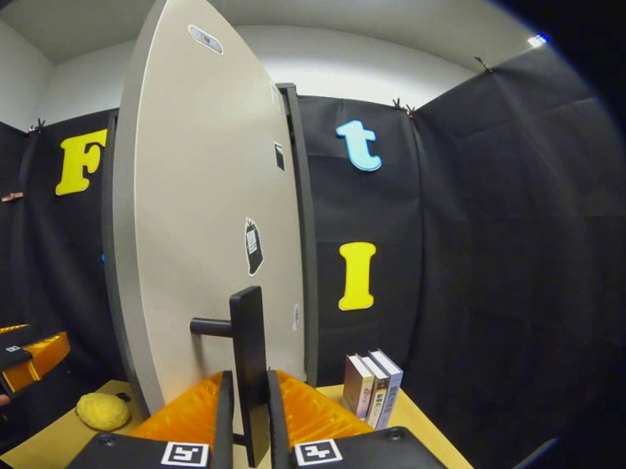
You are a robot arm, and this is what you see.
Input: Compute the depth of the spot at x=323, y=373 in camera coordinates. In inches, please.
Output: Depth: 35.5 inches.
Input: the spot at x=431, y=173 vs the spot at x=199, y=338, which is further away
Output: The spot at x=431, y=173, I'd say.
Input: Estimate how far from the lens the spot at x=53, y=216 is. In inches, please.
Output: Maybe 25.4 inches.
